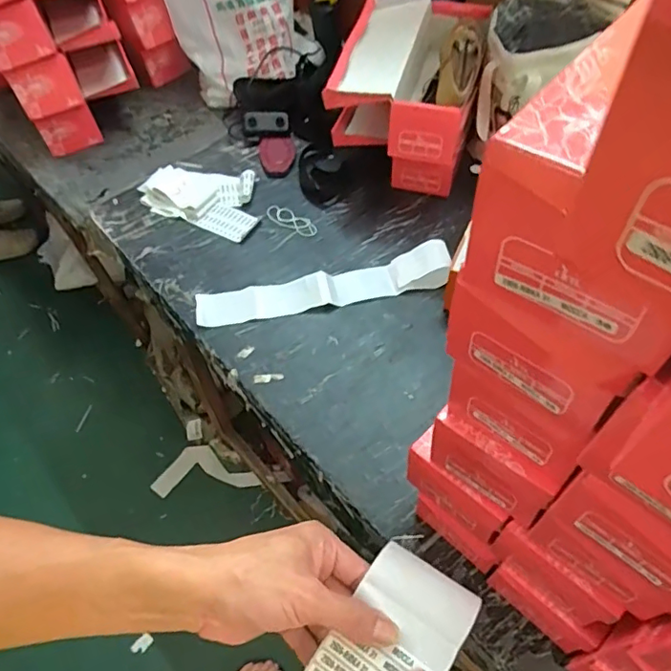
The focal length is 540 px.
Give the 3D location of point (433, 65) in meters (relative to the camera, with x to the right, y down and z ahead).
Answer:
(0.204, -0.555, 1.188)

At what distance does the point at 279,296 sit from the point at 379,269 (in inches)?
7.66

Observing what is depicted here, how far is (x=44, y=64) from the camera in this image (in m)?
1.252

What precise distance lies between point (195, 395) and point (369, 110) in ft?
3.258

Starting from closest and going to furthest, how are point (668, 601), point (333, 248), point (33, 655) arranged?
point (668, 601)
point (333, 248)
point (33, 655)

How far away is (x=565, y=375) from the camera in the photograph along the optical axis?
33.5 centimetres

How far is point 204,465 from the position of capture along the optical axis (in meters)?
1.615

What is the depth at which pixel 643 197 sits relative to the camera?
0.166m

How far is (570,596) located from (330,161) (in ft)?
3.271

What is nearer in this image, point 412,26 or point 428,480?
point 428,480

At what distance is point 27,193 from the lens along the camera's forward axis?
249.0 centimetres

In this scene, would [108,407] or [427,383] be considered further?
[108,407]

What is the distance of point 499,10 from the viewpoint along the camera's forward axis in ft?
3.575

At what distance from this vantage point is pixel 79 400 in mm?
1858

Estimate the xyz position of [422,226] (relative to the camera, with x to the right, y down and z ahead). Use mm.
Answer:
(170, -211, 1093)

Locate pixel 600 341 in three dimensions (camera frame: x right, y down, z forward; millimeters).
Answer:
(143, 4, 293)

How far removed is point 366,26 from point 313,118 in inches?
8.38

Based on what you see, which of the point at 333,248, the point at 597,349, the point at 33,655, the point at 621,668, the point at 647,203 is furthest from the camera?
the point at 33,655

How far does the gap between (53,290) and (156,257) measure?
1.195m

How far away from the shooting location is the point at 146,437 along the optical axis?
5.663ft

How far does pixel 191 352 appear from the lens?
1.699 metres

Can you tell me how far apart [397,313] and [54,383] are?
1.459 m

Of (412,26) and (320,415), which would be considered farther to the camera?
(412,26)
